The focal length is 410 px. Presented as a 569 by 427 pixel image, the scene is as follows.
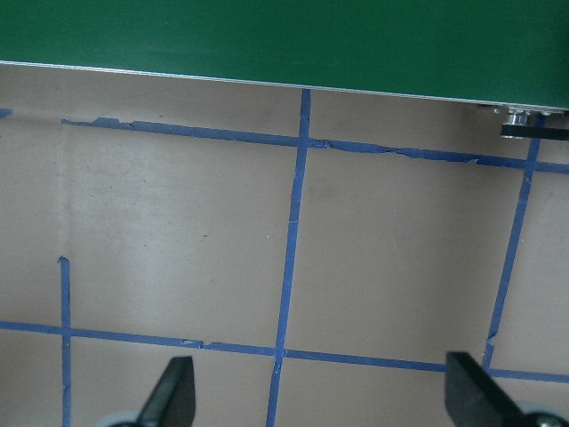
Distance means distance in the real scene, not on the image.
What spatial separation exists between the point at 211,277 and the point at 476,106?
0.33 metres

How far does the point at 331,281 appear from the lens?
1.508 feet

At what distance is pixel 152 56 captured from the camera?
1.133 ft

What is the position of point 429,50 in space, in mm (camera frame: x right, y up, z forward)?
(119, 135, 342)

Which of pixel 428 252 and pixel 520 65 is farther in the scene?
pixel 428 252

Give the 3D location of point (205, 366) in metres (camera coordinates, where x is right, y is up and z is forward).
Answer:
(-0.094, -0.179, 0.484)

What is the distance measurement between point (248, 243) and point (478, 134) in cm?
26.6

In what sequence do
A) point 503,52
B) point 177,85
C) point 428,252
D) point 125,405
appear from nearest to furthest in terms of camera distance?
1. point 503,52
2. point 177,85
3. point 428,252
4. point 125,405

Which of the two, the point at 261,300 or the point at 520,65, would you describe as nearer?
the point at 520,65

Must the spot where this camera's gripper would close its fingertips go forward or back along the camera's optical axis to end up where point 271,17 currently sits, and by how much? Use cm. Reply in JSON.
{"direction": "forward", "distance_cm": 17.9}

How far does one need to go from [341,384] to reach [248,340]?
0.12m

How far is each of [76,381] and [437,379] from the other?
0.43 m

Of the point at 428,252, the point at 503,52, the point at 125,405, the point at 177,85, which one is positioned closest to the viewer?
the point at 503,52

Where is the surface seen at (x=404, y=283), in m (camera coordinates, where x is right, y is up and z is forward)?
(0.130, -0.077, 0.458)

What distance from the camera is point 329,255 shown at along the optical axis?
17.86 inches

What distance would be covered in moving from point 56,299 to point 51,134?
0.606 ft

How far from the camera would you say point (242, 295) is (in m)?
0.47

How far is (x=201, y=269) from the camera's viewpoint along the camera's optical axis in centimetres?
45.9

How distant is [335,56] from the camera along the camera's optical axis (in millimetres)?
344

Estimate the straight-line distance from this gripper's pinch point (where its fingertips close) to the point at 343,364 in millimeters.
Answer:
345

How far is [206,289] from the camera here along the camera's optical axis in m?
0.46

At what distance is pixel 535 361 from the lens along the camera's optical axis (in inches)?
18.72

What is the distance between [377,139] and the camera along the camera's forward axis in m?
0.43

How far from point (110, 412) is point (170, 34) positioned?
0.43 metres

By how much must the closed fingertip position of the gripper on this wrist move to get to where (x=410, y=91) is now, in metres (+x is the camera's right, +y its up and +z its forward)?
(0.092, 0.160, 0.187)

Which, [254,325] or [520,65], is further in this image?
[254,325]

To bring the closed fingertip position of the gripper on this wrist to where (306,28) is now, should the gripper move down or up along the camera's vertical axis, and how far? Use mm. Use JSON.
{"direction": "up", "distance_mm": 210}
